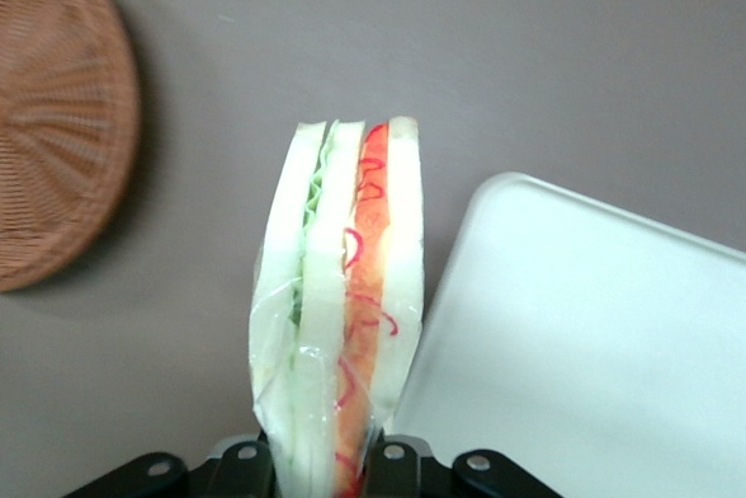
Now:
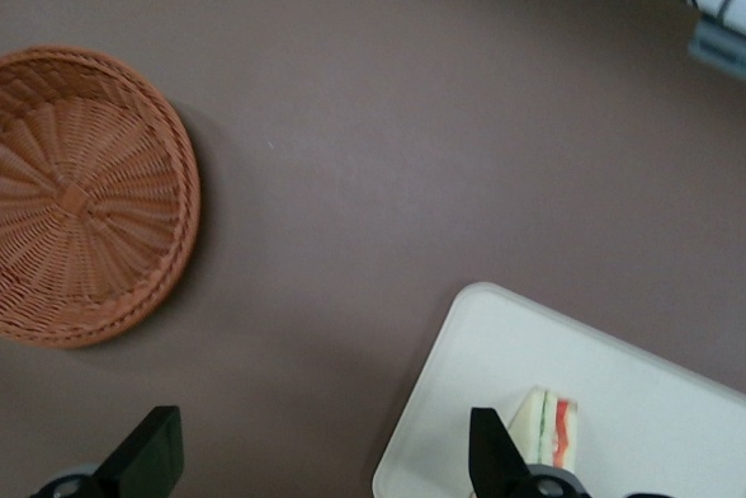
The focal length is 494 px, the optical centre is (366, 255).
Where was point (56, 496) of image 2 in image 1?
on the gripper
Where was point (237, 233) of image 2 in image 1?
[196, 137]
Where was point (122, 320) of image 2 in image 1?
[62, 254]
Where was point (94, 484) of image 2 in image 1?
on the gripper
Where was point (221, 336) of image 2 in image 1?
[189, 267]
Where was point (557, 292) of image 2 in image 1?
[611, 180]
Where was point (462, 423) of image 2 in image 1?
[494, 355]
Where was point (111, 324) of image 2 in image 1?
[49, 259]
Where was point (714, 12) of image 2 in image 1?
out of view
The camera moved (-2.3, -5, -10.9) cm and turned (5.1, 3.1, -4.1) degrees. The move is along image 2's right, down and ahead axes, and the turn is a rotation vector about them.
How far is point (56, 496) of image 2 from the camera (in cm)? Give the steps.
Same point in image 1: it moves with the camera, so can't triangulate
Depth ≈ 10.1 cm
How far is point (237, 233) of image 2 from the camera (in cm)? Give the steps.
Same point in image 1: (196, 137)
Lens distortion: small
Without the rotation = (196, 137) rotated by (-5.1, -3.1, 4.1) degrees = (176, 168)
Parallax in y = 168 - 233 = -65 px
Pixels from centre = 168 - 255 = -87 px
Depth = (focal length * move down - pixels from centre * move ahead) / parallax = (494 * (-5) - (-87) * (-10.9)) / (-65) = (-2470 - 948.3) / (-65) = -3418.3 / (-65) = 52.6 cm
